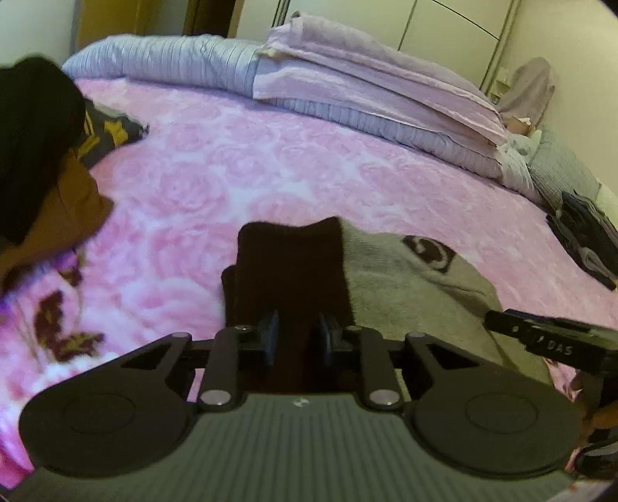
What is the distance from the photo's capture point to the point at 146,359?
75 mm

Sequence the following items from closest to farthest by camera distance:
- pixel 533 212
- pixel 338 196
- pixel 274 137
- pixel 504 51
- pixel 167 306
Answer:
1. pixel 167 306
2. pixel 338 196
3. pixel 274 137
4. pixel 533 212
5. pixel 504 51

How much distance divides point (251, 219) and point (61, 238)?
0.195 metres

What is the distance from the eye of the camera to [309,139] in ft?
1.781

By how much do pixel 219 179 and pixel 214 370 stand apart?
0.314 metres

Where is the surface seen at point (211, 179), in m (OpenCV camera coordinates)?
(-0.113, -0.087, 0.345)

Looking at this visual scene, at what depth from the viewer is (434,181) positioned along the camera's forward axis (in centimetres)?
59.0

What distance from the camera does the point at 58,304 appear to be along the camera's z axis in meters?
0.153

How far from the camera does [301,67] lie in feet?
1.907

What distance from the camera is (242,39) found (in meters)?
1.626

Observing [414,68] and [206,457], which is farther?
[414,68]

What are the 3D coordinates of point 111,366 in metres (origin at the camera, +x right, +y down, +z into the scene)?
(-0.053, 0.033, 0.063)

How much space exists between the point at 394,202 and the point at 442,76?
1.566 feet

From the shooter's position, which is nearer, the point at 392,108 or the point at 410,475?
the point at 410,475

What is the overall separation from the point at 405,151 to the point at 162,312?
67.6 cm

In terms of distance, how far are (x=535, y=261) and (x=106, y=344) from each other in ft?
2.361

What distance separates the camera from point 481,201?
613 mm

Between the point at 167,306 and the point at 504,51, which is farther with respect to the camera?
the point at 504,51

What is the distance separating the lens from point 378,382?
0.066 m

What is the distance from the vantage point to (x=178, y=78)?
0.600 meters

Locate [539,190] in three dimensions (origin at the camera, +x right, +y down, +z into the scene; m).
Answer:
(0.894, -0.218, 0.781)

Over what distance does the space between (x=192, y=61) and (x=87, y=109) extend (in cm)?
38.6

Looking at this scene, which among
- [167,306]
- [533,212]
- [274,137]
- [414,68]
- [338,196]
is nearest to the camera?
[167,306]
